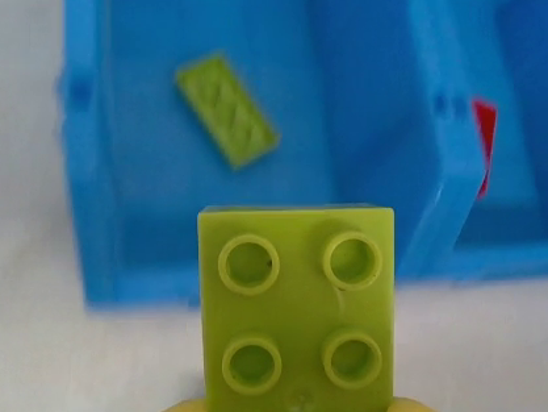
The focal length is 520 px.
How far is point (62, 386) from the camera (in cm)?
24.9
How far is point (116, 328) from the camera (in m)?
0.263
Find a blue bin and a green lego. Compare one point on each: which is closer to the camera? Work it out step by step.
Blue bin: pixel (322, 13), depth ≈ 31.9 cm
Green lego: pixel (296, 281), depth ≈ 8.1 cm
Compare the depths: 8.1 < 31.9
Answer: green lego
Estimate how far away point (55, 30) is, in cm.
29.4
